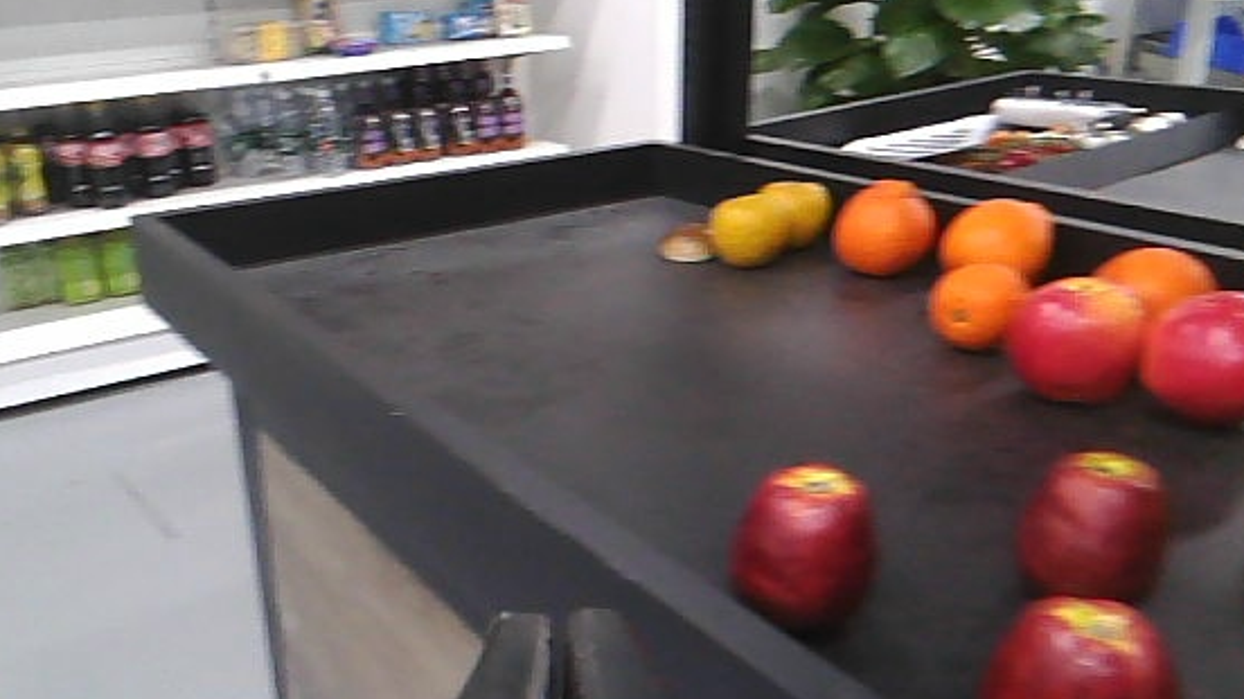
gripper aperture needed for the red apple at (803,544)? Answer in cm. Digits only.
7.0
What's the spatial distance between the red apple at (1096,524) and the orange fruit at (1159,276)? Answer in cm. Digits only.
41.5
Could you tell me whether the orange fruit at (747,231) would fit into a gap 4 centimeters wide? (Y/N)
N
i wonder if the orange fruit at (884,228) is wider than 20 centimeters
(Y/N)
N
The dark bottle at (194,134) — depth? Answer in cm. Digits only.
292.6
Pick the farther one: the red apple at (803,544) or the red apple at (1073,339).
red apple at (1073,339)
